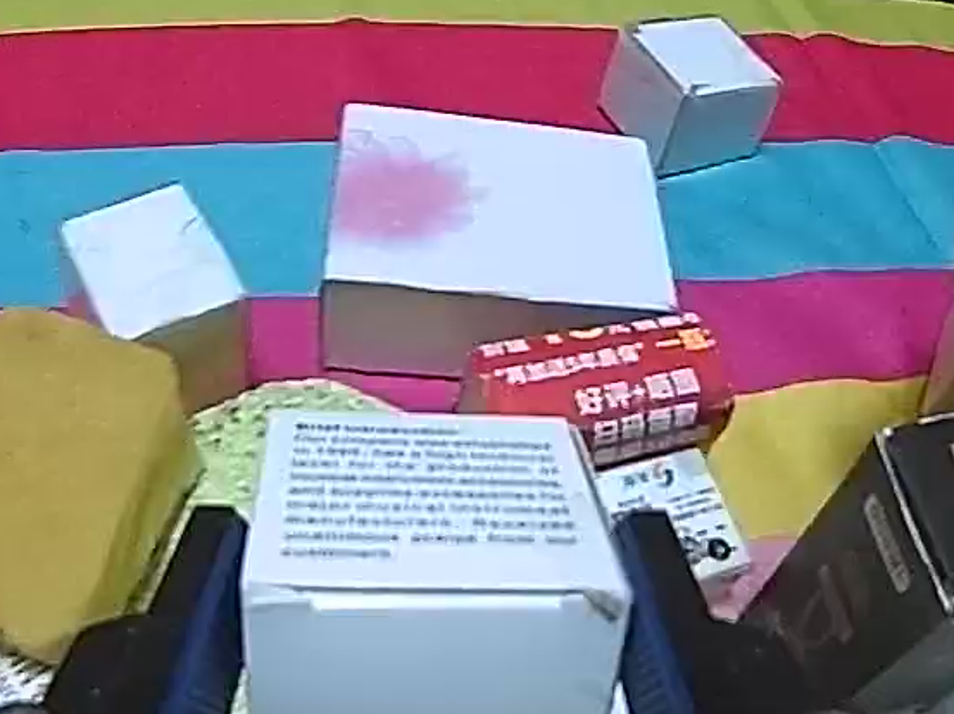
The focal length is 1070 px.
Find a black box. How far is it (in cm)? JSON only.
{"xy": [949, 540], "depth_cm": 16.6}
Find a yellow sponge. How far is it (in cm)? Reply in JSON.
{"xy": [38, 487], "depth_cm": 19.0}
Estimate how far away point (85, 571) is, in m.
0.182
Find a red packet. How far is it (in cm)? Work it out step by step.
Location: (642, 385)
Edge pixels: (585, 329), (605, 464)
Span in pixels = sqrt((605 - 585)**2 + (464 - 329)**2) = 136 px
True span ~ 3.1 cm
Distance from the camera = focal length * true span / span in pixels = 1070 * 3.1 / 136 = 24.4 cm
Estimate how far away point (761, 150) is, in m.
0.361
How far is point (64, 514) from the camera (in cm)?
18.8
